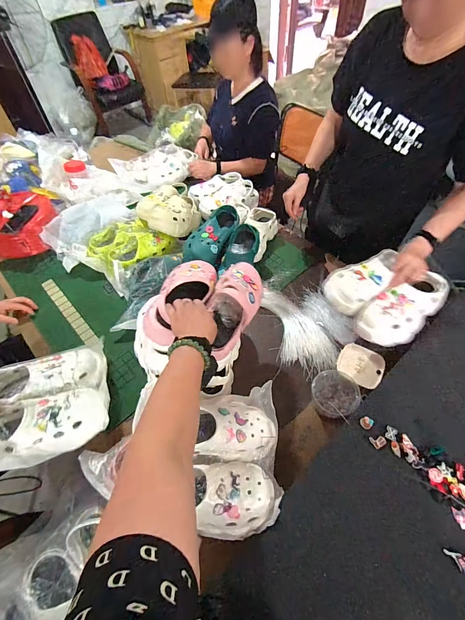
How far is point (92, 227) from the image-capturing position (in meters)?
1.117

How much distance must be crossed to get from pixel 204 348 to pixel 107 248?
699 millimetres

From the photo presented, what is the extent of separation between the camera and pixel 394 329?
733 mm

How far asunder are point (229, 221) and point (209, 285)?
410 millimetres

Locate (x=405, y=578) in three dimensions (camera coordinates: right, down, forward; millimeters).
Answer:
(301, 465, 520)

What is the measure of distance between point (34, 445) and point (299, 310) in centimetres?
75.6

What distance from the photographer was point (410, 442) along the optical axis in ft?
2.024

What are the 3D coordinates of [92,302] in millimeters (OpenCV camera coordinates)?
(-462, -26, 988)

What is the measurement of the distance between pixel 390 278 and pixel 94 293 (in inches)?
35.43

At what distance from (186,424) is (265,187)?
1473 mm

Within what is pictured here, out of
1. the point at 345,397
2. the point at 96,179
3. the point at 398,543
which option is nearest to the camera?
the point at 398,543

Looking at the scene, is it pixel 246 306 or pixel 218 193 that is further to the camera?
pixel 218 193

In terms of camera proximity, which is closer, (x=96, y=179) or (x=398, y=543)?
(x=398, y=543)

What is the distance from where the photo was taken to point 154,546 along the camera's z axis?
22.3 cm

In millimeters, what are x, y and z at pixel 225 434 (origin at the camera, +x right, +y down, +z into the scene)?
(-14, 240, 576)

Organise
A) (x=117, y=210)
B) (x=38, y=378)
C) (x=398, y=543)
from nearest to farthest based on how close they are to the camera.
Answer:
(x=398, y=543) → (x=38, y=378) → (x=117, y=210)

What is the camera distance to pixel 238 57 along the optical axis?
120.9cm

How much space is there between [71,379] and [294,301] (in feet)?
2.155

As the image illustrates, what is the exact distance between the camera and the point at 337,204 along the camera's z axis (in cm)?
102.3

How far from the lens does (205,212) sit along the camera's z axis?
1210mm

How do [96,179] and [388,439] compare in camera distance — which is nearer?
[388,439]

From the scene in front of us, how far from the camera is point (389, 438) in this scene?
625mm

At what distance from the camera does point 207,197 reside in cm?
120.3
